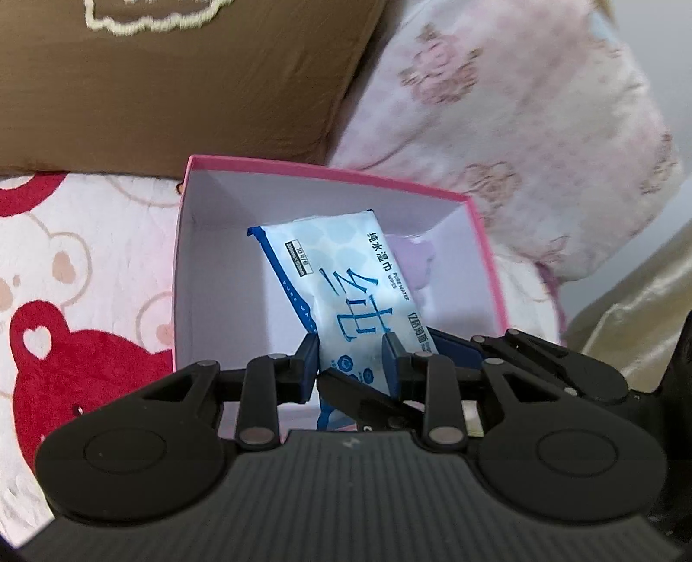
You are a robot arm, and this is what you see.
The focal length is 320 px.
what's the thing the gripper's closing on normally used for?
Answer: wiping and cleaning skin or surfaces
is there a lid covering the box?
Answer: No, the box is open at the top.
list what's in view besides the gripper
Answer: open box, wipes packet, small purple object, brown cushion, floral pillow, bear-print bedding
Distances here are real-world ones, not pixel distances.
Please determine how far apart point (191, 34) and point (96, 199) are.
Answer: Roughly 8 inches.
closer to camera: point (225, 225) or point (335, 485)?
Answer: Point (335, 485), by the look of it.
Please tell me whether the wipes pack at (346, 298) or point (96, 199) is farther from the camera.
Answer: I'd go with point (96, 199).
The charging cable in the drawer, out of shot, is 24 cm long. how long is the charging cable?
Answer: The charging cable is 24 cm long.
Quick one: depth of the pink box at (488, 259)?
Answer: Estimated at 12 inches.
